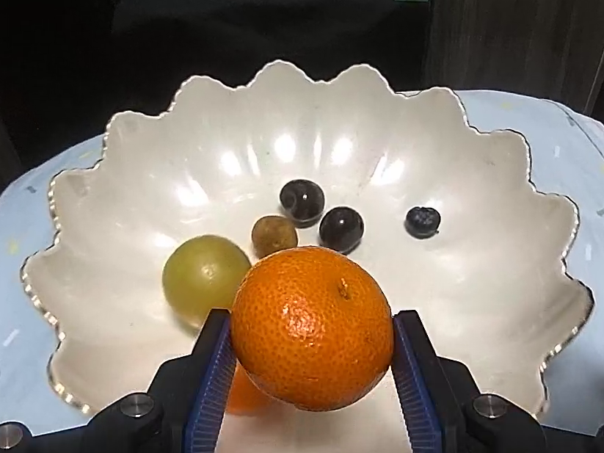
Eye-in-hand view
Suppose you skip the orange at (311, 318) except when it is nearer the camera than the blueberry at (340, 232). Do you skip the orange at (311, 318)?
no
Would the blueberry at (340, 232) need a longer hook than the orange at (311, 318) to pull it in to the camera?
yes
